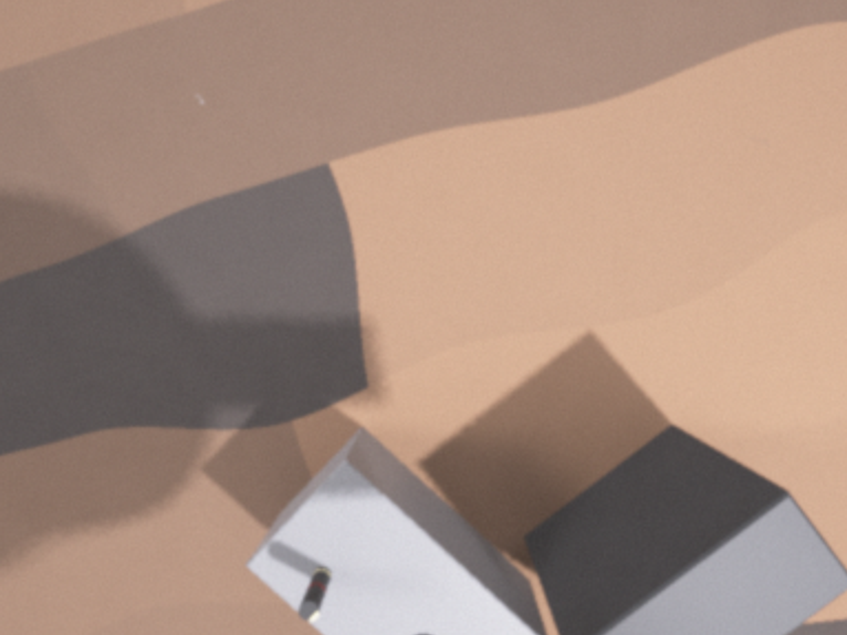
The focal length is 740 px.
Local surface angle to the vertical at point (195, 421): 90°
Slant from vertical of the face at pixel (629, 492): 0°
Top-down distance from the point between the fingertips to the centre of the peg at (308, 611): 0.021 m
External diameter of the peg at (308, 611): 0.005 m
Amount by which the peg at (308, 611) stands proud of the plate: 0.021 m
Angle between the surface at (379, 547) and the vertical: 90°
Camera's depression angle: 87°
